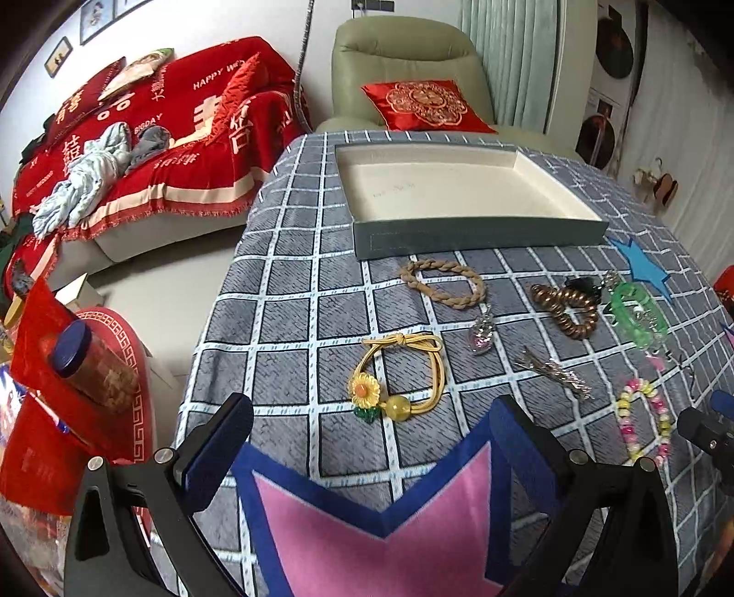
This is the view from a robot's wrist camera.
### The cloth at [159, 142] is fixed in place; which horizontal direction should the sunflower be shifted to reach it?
left

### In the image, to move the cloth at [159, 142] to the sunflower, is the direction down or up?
down

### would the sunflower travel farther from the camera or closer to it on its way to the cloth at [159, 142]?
farther

